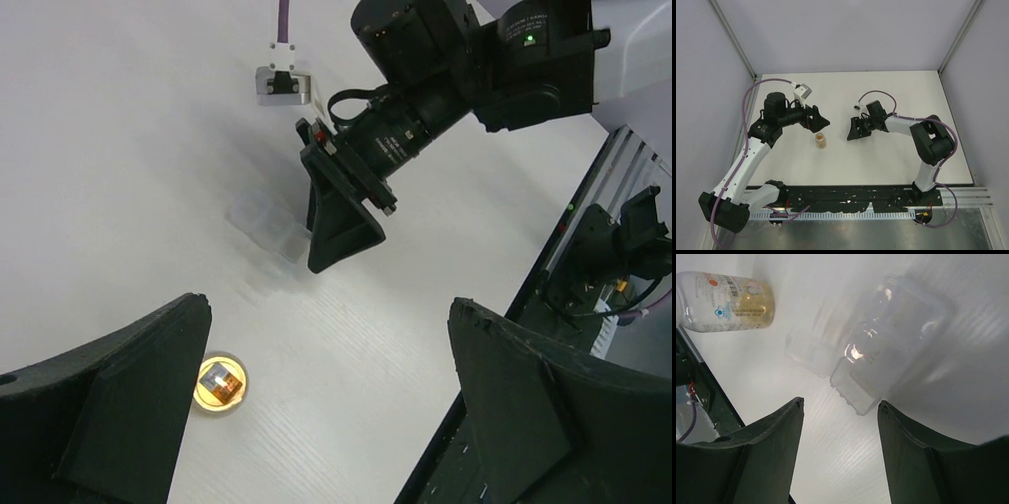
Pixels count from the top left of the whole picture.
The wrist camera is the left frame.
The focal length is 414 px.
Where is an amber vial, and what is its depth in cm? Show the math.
Location: (220, 384)
Edges: (215, 411), (228, 356)
Span in pixels = sqrt((228 - 215)**2 + (411 - 356)**2) = 57 px
Actual span ~ 3.7 cm
Distance = focal length * actual span / span in pixels = 414 * 3.7 / 57 = 26.9 cm
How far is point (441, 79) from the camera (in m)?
0.305
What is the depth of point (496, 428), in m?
0.106
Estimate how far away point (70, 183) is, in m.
0.379
